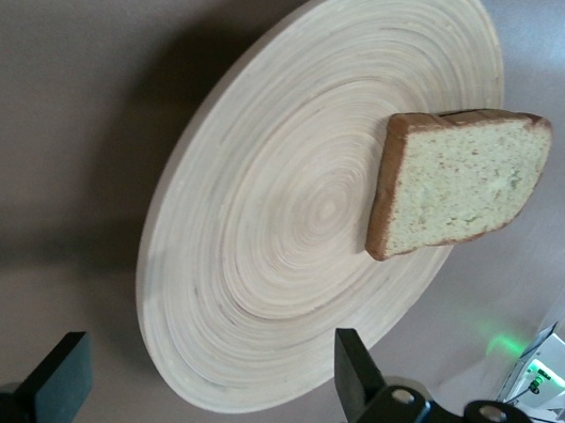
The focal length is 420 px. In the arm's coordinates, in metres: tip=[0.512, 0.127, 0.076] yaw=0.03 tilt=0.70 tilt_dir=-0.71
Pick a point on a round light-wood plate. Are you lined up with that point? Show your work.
Round light-wood plate: at (254, 265)
Spot straight below the gripper: (167, 271)
Gap right in the picture ≈ 0.067 m
Gap up in the picture ≈ -0.047 m
Picture right, in the arm's axes = (cos(yaw), sin(yaw)) = (cos(0.03), sin(0.03)) = (1.000, 0.030)
Picture up, in the arm's axes = (-sin(yaw), cos(yaw)) = (-0.030, 1.000)
Move = gap right * picture right + gap up * picture up = 0.067 * (1.000, 0.030) + (-0.047) * (-0.030, 1.000) = (0.068, -0.045) m
New position = tip + move = (0.512, 0.127) + (0.068, -0.045) = (0.580, 0.082) m
Length of the move = sqrt(0.068^2 + (-0.045)^2) = 0.082 m
Lined up (within 0.02 m)? 0.082 >= 0.02, so no
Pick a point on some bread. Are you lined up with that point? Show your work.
Bread: at (458, 172)
Spot straight below the gripper: (167, 271)
Gap right in the picture ≈ 0.225 m
Gap up in the picture ≈ -0.014 m, after correcting for the viewing angle (in raw pixels, the point is above the landing spot)
Picture right, in the arm's axes = (cos(yaw), sin(yaw)) = (cos(0.03), sin(0.03)) = (1.000, 0.030)
Picture up, in the arm's axes = (-sin(yaw), cos(yaw)) = (-0.030, 1.000)
Move = gap right * picture right + gap up * picture up = 0.225 * (1.000, 0.030) + (-0.014) * (-0.030, 1.000) = (0.225, -0.007) m
New position = tip + move = (0.512, 0.127) + (0.225, -0.007) = (0.737, 0.120) m
Length of the move = sqrt(0.225^2 + (-0.007)^2) = 0.225 m
Lined up (within 0.02 m)? 0.225 >= 0.02, so no
